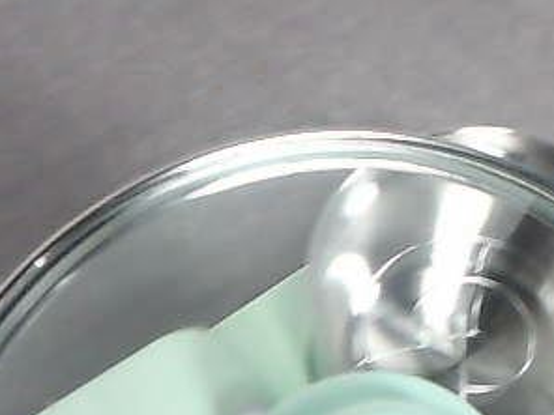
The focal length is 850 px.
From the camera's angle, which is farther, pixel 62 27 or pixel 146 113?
pixel 62 27

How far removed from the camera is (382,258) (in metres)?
0.201

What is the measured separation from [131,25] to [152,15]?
0.62 inches

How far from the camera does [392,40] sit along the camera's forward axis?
0.604m

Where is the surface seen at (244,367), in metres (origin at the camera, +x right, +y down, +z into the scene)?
(-0.008, 0.038, 0.200)

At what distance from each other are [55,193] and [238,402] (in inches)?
14.39

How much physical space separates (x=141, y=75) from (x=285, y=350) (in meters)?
0.415

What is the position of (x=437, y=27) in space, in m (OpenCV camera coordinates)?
(0.114, -0.129, 0.610)

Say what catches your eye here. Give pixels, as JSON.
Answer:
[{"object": "glass lid", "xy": [111, 341]}]

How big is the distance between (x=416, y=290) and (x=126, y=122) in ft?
1.290

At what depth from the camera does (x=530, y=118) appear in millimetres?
565

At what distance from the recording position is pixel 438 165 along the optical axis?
0.182 meters

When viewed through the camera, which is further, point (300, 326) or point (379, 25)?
point (379, 25)

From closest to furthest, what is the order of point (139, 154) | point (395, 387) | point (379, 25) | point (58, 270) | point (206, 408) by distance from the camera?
point (395, 387), point (58, 270), point (206, 408), point (139, 154), point (379, 25)

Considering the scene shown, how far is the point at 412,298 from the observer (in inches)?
8.03

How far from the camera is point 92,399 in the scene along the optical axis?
18.9 centimetres

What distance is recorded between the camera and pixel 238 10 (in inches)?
24.40

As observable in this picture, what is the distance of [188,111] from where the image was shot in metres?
0.571
